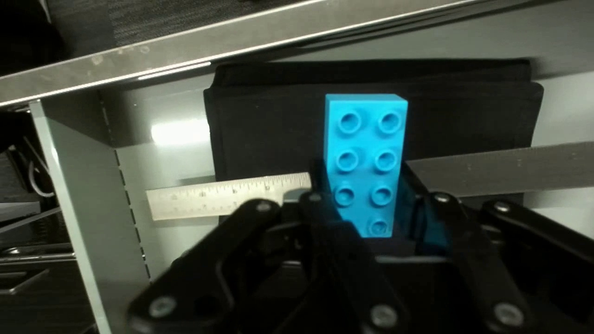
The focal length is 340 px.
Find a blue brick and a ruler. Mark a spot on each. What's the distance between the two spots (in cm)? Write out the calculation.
Blue brick: pixel (364, 150), depth ≈ 15.7 cm
Ruler: pixel (227, 195), depth ≈ 24.3 cm
Difference across the image ≈ 8.6 cm
Depth difference = 24.3 - 15.7 = 8.6 cm
Straight-line distance = sqrt(difference across the image^2 + depth difference^2) = sqrt(8.6^2 + 8.6^2) = 12.2 cm
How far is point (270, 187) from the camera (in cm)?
23.8
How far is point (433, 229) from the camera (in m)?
0.117
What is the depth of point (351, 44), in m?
0.254
